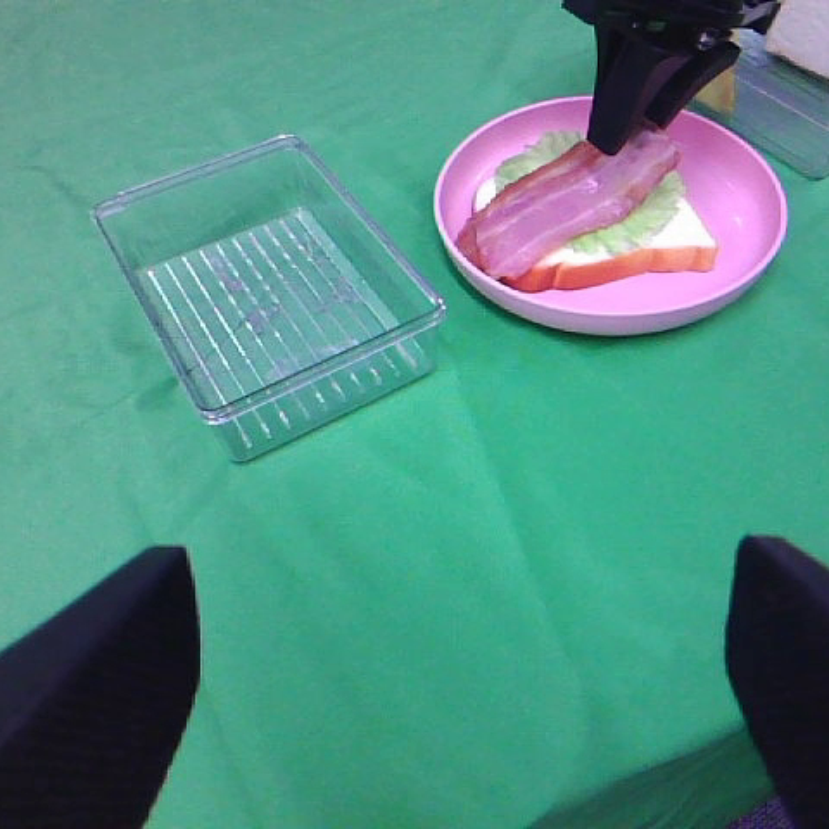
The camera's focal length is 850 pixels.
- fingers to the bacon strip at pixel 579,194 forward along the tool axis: 41.7 cm
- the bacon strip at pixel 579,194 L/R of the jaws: right
